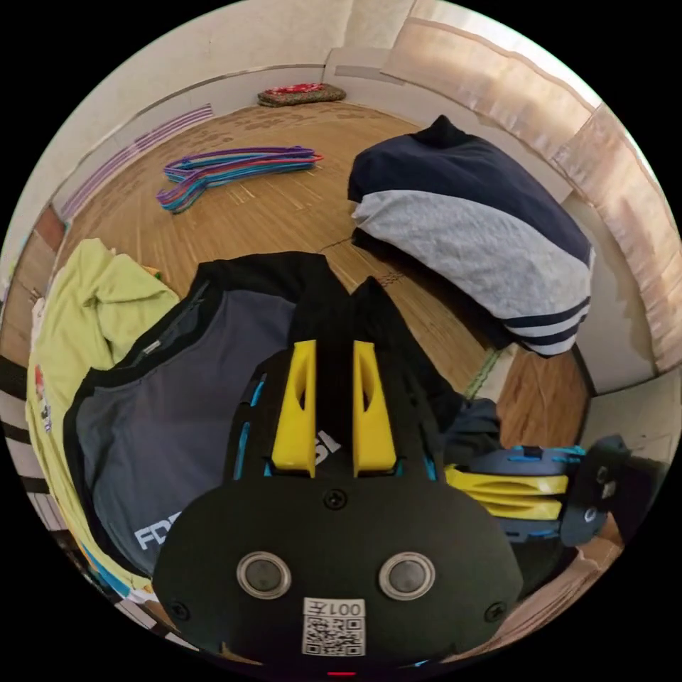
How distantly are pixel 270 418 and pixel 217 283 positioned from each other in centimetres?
20.7

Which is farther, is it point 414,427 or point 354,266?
point 354,266

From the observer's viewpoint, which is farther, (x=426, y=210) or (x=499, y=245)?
(x=426, y=210)

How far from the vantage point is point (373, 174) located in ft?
0.62

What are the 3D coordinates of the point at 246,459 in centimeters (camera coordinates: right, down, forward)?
(-3.5, 4.1, 5.9)

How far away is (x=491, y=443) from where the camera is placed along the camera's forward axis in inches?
6.76

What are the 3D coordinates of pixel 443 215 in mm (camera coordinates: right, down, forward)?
(101, -131, 164)

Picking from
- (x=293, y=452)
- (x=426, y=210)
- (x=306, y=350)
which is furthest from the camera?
(x=426, y=210)

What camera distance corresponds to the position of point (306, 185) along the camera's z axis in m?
0.31

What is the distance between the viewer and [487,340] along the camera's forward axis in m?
0.24

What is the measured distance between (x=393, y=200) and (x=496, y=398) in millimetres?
275

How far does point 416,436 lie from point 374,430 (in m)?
0.02

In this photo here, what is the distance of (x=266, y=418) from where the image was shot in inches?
2.91

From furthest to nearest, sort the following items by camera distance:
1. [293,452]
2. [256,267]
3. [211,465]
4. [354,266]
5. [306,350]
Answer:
[354,266] > [256,267] > [211,465] > [306,350] > [293,452]

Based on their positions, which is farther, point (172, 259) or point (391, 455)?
point (172, 259)

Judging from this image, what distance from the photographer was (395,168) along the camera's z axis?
0.576 ft

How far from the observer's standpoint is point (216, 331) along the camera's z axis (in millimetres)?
188

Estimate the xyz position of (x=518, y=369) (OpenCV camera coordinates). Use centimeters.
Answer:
(27.2, 3.7, 23.9)

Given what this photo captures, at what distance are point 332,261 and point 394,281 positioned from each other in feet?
0.28

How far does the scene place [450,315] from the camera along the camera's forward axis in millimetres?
244

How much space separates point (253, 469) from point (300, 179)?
1.538 feet

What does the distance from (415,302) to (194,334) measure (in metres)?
0.27

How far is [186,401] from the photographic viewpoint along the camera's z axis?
0.15m
